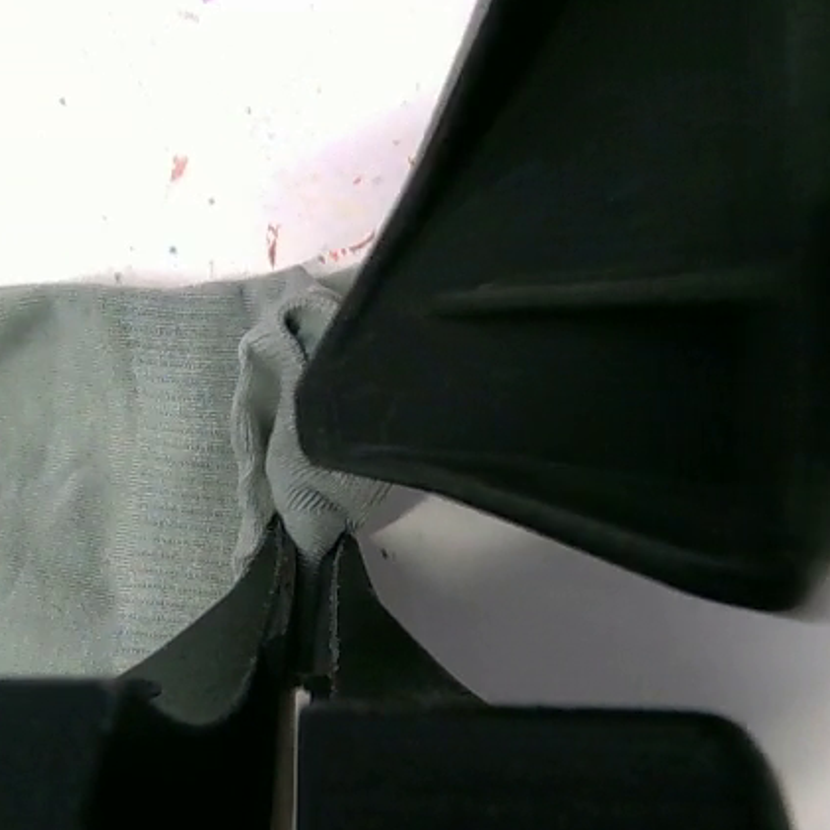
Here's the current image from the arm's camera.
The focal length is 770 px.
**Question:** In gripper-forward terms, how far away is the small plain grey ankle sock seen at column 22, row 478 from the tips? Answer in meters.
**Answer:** about 0.016 m

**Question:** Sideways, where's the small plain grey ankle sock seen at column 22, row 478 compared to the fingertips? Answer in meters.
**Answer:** 0.062 m left

